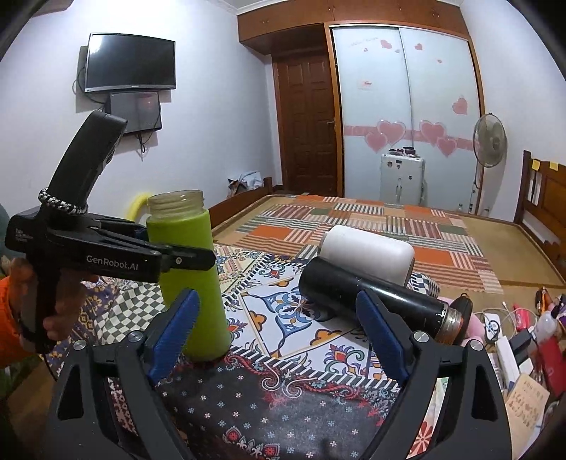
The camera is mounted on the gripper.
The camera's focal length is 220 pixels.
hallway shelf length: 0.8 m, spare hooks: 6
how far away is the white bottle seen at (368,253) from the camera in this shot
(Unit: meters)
approx. 0.271 m
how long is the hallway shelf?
0.8 m
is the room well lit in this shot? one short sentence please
yes, the room is bright and evenly lit.
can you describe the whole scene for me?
it's a bedroom with white walls, a tv on the wall, a brown door and a wardrobe decorated with pink hearts. in front, a green container, a black bottle and a white rounded object sit on patterned cloth, with a pile of clutter on the right. a person in an orange sleeve is holding a black gripper on the left.
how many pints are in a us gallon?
8 pints
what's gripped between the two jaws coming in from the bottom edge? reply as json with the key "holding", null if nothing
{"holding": null}
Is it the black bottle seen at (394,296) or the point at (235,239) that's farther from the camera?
the point at (235,239)
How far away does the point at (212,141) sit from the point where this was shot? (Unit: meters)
approx. 1.796 m
